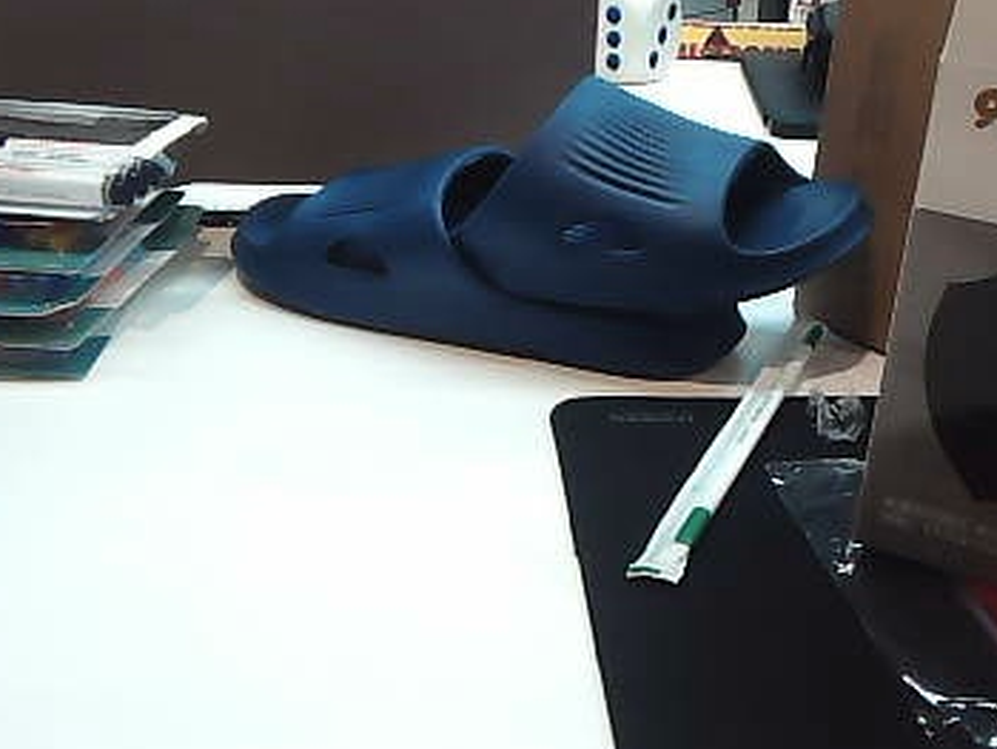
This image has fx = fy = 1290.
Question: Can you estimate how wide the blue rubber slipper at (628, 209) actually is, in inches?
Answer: 3.7 in

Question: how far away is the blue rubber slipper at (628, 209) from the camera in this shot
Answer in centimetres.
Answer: 56.5 cm

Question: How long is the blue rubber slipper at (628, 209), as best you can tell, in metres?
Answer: 0.137 m

